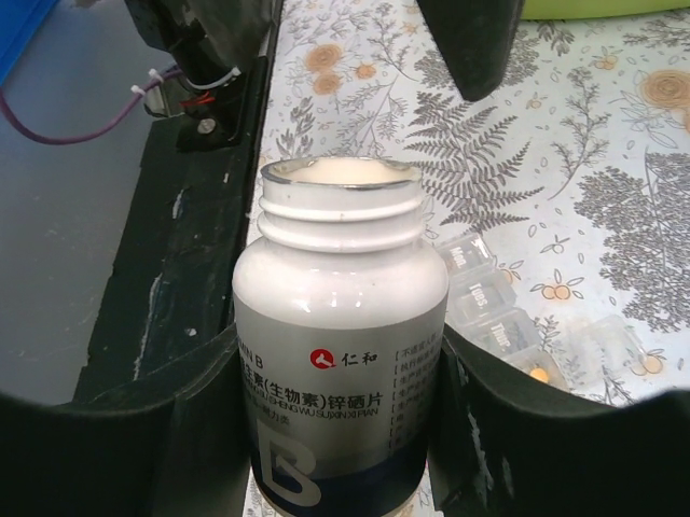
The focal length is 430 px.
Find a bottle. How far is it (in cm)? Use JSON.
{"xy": [341, 285], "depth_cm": 8.1}
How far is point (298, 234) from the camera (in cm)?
8.1
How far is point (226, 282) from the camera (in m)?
0.34
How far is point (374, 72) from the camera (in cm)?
40.3
